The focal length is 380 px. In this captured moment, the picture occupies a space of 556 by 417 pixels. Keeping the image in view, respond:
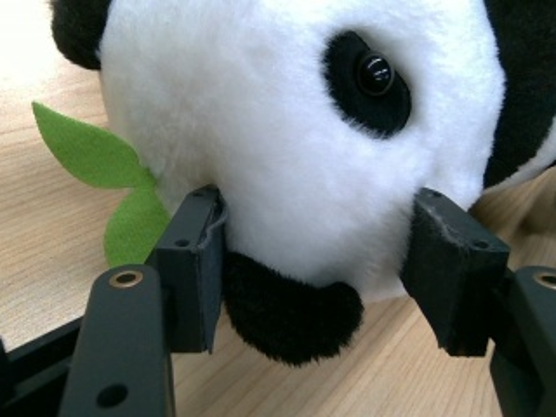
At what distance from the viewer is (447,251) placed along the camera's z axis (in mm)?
78

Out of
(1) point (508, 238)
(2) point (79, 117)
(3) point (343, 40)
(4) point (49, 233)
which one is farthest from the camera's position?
(1) point (508, 238)

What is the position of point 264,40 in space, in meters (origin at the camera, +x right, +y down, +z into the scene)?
(-0.003, -0.041, 0.091)

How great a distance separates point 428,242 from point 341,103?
0.132 feet

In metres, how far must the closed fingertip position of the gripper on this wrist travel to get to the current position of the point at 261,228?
0.019

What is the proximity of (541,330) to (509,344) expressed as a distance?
14mm

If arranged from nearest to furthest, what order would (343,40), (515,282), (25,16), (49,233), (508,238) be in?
1. (515,282)
2. (343,40)
3. (49,233)
4. (25,16)
5. (508,238)

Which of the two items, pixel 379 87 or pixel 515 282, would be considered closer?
pixel 515 282

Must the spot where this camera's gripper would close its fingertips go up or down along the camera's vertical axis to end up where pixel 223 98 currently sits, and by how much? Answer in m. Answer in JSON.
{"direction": "up", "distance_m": 0.036}

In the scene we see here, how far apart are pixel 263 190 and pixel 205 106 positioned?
2.7 centimetres

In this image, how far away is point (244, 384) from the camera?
12.7cm

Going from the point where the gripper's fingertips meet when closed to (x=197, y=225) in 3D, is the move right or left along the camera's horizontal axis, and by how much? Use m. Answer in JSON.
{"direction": "left", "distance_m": 0.026}

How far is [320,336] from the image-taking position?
0.106 m

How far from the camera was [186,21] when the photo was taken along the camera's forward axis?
97 millimetres

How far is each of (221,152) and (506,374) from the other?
0.081 m

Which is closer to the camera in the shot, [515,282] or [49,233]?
[515,282]

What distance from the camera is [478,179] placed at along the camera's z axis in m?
0.120

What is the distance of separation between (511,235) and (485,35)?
0.506ft

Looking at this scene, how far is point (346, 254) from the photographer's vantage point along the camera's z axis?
10.7 centimetres

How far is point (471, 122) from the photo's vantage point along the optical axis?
0.108 meters

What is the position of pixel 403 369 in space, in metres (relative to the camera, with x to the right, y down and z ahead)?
(0.050, 0.064, 0.150)

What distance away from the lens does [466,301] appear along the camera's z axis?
0.075m

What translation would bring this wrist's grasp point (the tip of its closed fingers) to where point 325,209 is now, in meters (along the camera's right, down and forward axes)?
(0.004, -0.007, -0.012)

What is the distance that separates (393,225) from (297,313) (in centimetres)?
3.6

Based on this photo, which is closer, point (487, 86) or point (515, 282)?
point (515, 282)

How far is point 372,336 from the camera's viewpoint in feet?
0.504

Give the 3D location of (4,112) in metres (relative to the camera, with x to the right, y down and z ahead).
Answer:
(-0.114, -0.040, 0.154)
